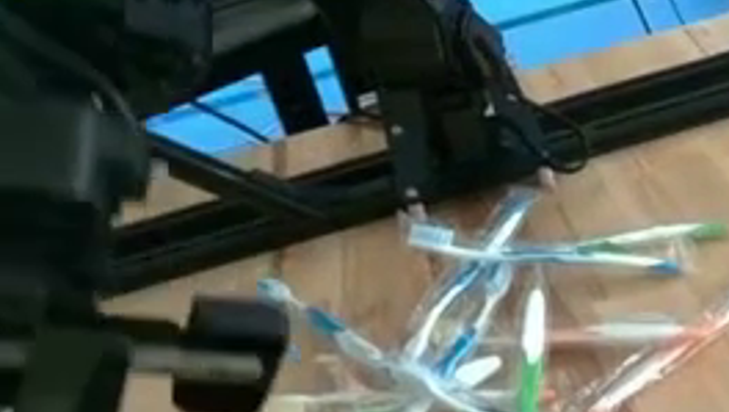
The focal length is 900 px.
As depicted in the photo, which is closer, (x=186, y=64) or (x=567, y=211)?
(x=186, y=64)

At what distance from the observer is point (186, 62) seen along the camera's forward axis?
1.344 ft

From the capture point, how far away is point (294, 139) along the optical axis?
2.924 ft

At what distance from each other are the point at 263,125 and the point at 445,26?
0.366 m

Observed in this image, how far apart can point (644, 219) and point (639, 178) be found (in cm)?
5.6

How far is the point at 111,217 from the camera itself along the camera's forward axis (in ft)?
1.037

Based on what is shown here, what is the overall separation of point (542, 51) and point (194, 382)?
2.755 metres

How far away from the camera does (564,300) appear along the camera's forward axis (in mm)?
582

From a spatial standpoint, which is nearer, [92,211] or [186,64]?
[92,211]

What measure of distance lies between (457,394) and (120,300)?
13.30 inches

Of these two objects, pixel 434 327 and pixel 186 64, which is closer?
pixel 186 64

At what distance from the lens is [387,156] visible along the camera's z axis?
775 mm

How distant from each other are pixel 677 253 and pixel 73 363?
420mm

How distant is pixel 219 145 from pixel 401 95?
0.257 m

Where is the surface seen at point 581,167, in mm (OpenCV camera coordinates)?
(176, -32, 711)

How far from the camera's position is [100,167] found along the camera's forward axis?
0.989 ft

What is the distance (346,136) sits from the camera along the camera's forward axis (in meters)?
0.860

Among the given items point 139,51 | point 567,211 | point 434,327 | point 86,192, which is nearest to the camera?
point 86,192

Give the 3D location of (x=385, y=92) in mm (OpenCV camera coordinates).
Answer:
(20, -89, 733)

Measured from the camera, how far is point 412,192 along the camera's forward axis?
0.713 m

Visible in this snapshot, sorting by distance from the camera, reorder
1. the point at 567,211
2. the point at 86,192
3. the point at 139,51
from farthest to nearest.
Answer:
the point at 567,211 > the point at 139,51 > the point at 86,192

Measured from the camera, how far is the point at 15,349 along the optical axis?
1.011 ft

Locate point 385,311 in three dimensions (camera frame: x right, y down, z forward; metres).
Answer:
(0.017, 0.074, 0.633)
